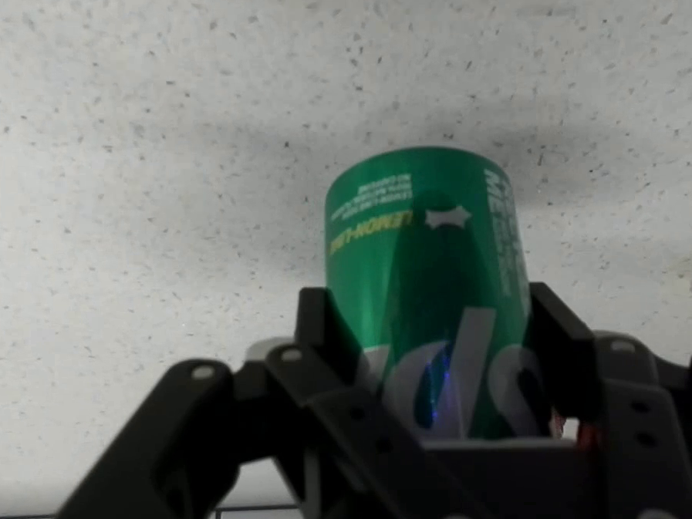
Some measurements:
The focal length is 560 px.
(1) whats closer to the camera point column 537, row 149 or point column 428, row 510
Solution: point column 428, row 510
(2) whats closer to the camera point column 18, row 333 or point column 220, row 152
Solution: point column 220, row 152
(3) whats closer to the camera point column 350, row 91 or point column 527, row 334
Solution: point column 527, row 334
